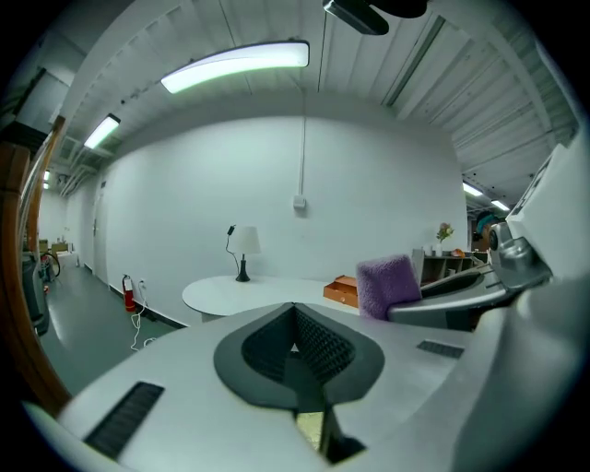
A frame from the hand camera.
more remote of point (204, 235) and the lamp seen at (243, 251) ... point (204, 235)
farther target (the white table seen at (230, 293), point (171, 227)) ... point (171, 227)
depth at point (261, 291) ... 74.3cm
